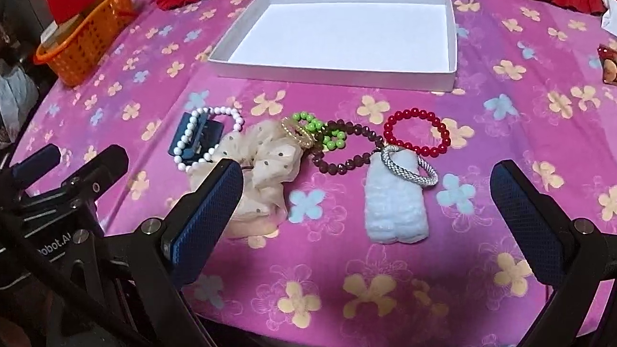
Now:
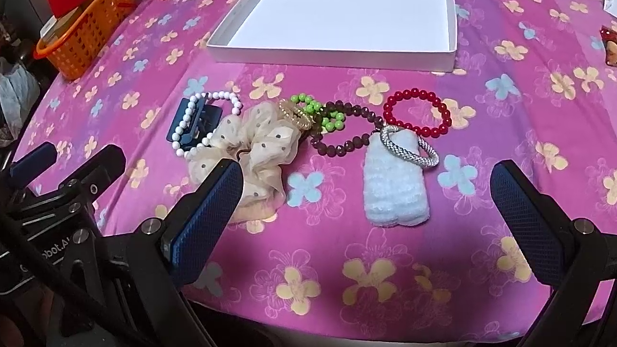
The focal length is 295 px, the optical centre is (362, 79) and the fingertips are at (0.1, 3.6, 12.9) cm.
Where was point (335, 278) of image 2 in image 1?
[336, 292]
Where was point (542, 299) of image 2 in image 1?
[539, 307]
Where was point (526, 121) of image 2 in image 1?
[524, 140]
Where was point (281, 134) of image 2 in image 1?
[283, 152]
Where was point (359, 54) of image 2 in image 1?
[360, 73]
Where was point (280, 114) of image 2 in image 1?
[282, 132]
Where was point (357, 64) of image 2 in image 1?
[358, 83]
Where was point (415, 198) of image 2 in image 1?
[415, 217]
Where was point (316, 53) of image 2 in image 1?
[317, 71]
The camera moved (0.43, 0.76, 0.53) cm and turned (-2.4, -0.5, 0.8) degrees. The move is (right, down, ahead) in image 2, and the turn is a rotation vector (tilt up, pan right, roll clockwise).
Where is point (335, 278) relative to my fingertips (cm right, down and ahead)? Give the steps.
Same point in image 1: (336, 292)
Lens distortion: too large to triangulate
Depth by eye: about 19.5 cm
Right of the camera: about -2.1 cm
Down from the camera: about 15.8 cm
From the fingertips = (right, down, depth) - fingertips = (-2.1, 15.8, 19.5) - (0.1, 3.6, 12.9) = (-2.2, 12.2, 6.6) cm
If I closed now, would that point be between the fingertips? no
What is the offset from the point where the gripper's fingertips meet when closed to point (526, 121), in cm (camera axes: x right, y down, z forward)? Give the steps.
Same point in image 1: (524, 140)
Lens distortion: too large to triangulate
Depth by eye: about 26.1 cm
Right of the camera: about 16.5 cm
Down from the camera: about 4.2 cm
From the fingertips = (right, down, depth) - fingertips = (16.5, 4.2, 26.1) - (0.1, 3.6, 12.9) = (16.4, 0.6, 13.2) cm
If I closed now, would that point be between the fingertips? no
